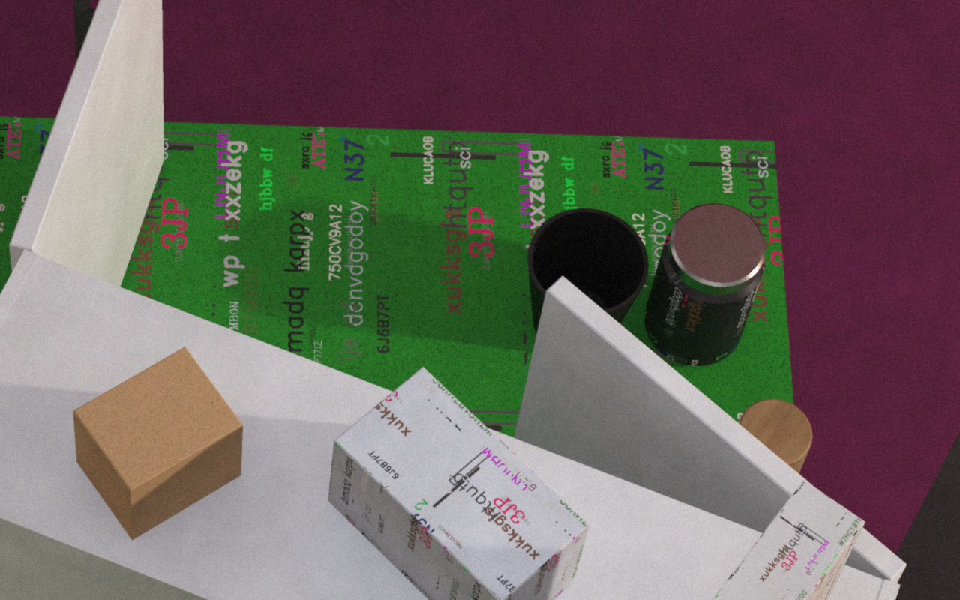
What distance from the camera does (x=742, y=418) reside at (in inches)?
78.00

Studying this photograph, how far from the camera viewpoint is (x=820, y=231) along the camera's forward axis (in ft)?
9.901

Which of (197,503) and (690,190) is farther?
(690,190)

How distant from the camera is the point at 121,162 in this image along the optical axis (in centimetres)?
193.3

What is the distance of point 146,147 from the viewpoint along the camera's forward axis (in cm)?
201.6

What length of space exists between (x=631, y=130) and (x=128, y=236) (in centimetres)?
110.2

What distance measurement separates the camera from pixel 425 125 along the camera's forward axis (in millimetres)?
3038

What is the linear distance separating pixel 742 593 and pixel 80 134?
1.756ft

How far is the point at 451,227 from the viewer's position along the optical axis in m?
2.101

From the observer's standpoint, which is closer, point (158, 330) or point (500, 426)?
point (158, 330)

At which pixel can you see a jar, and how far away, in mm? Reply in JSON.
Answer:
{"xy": [705, 284], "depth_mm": 1965}

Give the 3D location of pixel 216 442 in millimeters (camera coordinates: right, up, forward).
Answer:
(-140, -76, 1591)

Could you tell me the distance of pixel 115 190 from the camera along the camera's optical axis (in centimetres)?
193.7

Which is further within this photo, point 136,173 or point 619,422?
point 136,173

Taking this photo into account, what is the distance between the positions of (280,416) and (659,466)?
24.2 centimetres

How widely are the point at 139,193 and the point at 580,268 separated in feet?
1.007

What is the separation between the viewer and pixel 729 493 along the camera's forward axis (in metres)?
1.729

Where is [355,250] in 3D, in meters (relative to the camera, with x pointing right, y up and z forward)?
(-0.086, 0.035, 2.086)
